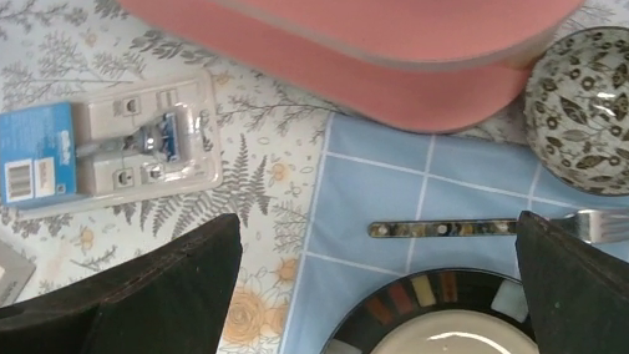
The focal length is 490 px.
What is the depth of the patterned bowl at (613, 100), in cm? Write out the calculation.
Real size ~ 11.5 cm
Edges: (613, 28), (613, 195)
Apparent size = 195 - 28 = 167 px
Depth = focal length * real size / apparent size = 490 * 11.5 / 167 = 33.7 cm
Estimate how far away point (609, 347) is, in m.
0.089
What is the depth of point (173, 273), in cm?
10.2
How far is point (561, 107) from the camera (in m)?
0.376
